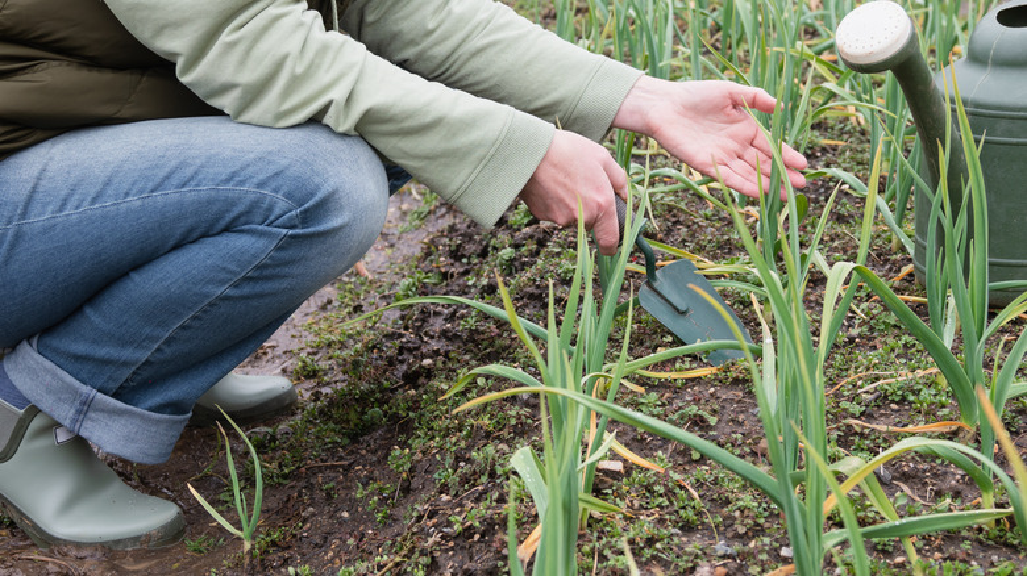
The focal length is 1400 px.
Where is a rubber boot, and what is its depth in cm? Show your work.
Location: (244, 399)
Edges: (192, 409), (295, 388)
Size in the image = √((295 − 192)² + (409 − 388)²) = 105 px
Real size ≈ 11.7 cm
Depth = focal length × real size / size in the image = 1400 × 11.7 / 105 = 156.0 cm
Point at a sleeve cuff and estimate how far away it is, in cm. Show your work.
Location: (504, 168)
Edges: (470, 217), (540, 120)
Size in the image = √((540 − 470)² + (217 − 120)²) = 120 px
Real size ≈ 10.8 cm
Depth = focal length × real size / size in the image = 1400 × 10.8 / 120 = 126.0 cm
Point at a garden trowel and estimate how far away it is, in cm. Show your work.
Location: (685, 301)
Edges: (616, 199), (736, 358)
Size in the image = √((736 − 616)² + (358 − 199)²) = 199 px
Real size ≈ 19.9 cm
Depth = focal length × real size / size in the image = 1400 × 19.9 / 199 = 140.0 cm
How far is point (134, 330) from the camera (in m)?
1.289
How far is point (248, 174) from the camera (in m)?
1.256
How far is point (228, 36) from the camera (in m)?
1.199
